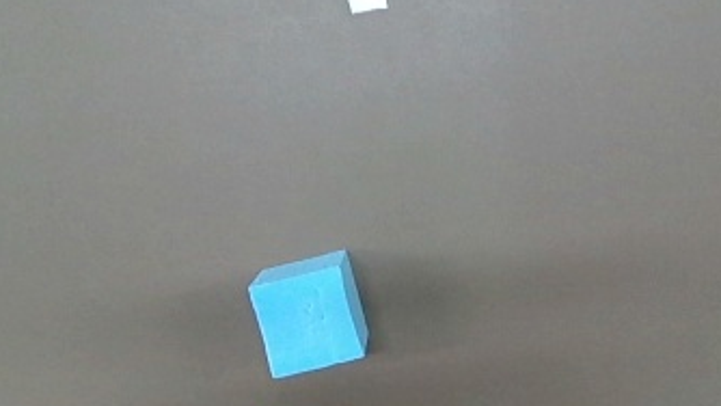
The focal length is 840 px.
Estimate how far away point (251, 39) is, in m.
0.562
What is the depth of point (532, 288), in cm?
58.5
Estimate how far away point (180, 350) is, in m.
0.594
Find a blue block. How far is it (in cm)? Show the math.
Location: (309, 312)
Edges: (260, 327), (358, 301)
Apparent span = √((358 − 260)² + (327 − 301)²) = 101 px
Actual span ≈ 6.4 cm
Depth = focal length × actual span / apparent span = 840 × 6.4 / 101 = 53.2 cm
